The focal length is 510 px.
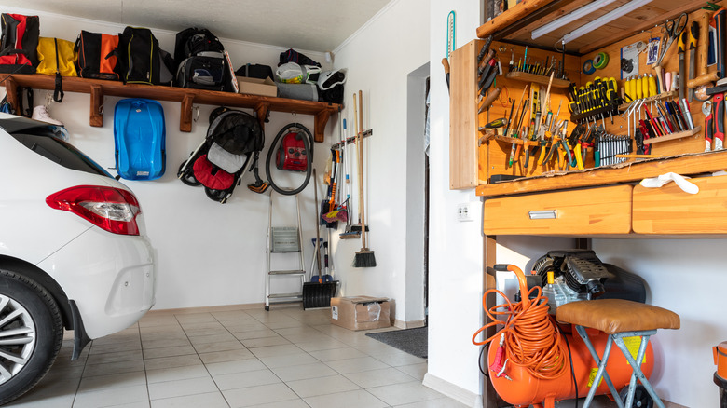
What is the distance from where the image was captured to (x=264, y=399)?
2363 mm

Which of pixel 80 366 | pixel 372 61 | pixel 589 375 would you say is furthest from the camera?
pixel 372 61

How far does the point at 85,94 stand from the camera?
4.84m

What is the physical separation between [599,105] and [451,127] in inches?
26.9

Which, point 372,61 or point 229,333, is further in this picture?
point 372,61

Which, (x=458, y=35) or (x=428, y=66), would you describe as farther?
(x=428, y=66)

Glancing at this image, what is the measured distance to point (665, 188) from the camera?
149cm

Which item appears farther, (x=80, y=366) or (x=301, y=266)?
(x=301, y=266)

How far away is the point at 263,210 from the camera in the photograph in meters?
5.46

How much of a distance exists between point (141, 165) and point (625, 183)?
14.2 feet

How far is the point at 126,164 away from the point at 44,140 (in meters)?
2.48

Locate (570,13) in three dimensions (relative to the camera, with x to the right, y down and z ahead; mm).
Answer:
(846, -777, 2098)

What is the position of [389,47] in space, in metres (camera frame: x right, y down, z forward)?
(0.23, -1.38, 4.55)

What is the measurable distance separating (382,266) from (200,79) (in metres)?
2.41

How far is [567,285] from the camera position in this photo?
2045mm

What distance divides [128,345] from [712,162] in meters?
3.48

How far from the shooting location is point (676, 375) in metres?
2.17

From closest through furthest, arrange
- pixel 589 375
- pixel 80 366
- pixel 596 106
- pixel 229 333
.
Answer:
pixel 589 375 < pixel 596 106 < pixel 80 366 < pixel 229 333

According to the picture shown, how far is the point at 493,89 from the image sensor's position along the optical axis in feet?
7.71

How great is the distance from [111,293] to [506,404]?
1.81m

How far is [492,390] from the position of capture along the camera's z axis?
2.19 metres

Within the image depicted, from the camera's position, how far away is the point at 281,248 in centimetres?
532

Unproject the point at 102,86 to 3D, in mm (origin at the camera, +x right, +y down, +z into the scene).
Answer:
(-2321, -1050, 4582)
